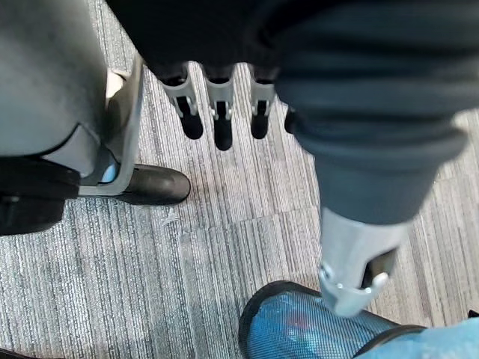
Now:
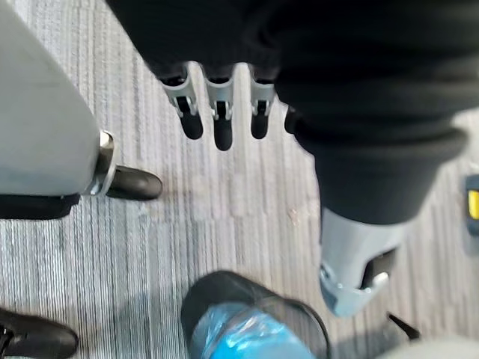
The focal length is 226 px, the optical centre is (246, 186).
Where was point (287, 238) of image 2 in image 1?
hidden
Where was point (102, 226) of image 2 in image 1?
[126, 240]
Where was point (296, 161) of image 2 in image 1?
hidden
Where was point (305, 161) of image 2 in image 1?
hidden
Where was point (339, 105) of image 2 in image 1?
on the gripper
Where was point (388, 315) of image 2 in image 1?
[469, 311]
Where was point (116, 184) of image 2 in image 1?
[136, 187]
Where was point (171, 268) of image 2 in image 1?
[213, 283]
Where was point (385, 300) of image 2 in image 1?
[464, 293]
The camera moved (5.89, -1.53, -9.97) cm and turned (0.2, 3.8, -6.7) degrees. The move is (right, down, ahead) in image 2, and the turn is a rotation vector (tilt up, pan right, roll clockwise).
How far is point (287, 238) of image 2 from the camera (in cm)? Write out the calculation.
In image 1: hidden, so can't triangulate
Depth ≈ 62.0 cm
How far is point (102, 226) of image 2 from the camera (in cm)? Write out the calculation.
In image 1: (126, 240)
Lens distortion: small
With the camera's turn undone = (126, 240) rotated by (-0.2, -3.8, 6.7) degrees = (100, 227)
Shift in x = 100 − 102 = -2 px, too small to triangulate
Depth ≈ 45.9 cm
